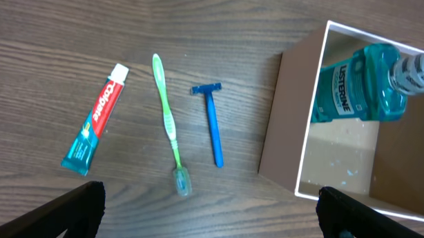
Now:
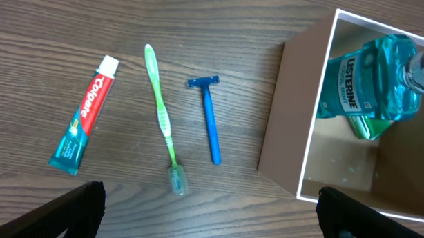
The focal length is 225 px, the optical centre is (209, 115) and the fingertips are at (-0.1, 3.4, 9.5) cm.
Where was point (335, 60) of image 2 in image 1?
[329, 67]
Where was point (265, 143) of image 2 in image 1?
[265, 146]
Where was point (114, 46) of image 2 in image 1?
[124, 56]
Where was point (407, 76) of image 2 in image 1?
[392, 80]
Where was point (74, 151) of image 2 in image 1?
[86, 152]
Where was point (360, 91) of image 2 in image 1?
[351, 95]
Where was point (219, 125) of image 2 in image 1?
[221, 129]
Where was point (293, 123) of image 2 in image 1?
[290, 126]
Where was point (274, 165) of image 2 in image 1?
[274, 166]
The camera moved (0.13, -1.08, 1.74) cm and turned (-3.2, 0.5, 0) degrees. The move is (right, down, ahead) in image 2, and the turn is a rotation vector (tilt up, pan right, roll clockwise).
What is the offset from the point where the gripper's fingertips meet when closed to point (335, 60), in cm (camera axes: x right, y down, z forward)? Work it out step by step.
Same point in image 1: (329, 67)
Lens distortion: small
With the camera's turn undone = (329, 67) rotated by (3.2, -0.5, 0) degrees = (328, 54)
Disparity in x = 328 − 335 = -7 px, too small to triangulate
Estimated depth ≈ 24.7 cm
Right of the camera ≈ 14.0 cm
Down from the camera ≈ -6.2 cm
From the fingertips = (right, down, depth) − fingertips = (14.0, -6.2, 24.7) − (-0.1, 3.4, 9.5) = (14.1, -9.6, 15.2) cm
Between the fingers? no
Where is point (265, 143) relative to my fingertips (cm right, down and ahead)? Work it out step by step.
Same point in image 1: (265, 146)
Lens distortion: small, but the parallax is too slight for a reliable depth
Estimated depth ≈ 29.8 cm
Right of the camera = (x − centre x) × depth ÷ focal length = (265 − 209) × 29.8 ÷ 225 = 7.4 cm
Down from the camera = (y − centre y) × depth ÷ focal length = (143 − 115) × 29.8 ÷ 225 = 3.7 cm
From the fingertips = (right, down, depth) − fingertips = (7.4, 3.7, 29.8) − (-0.1, 3.4, 9.5) = (7.5, 0.3, 20.3) cm
Between the fingers? no
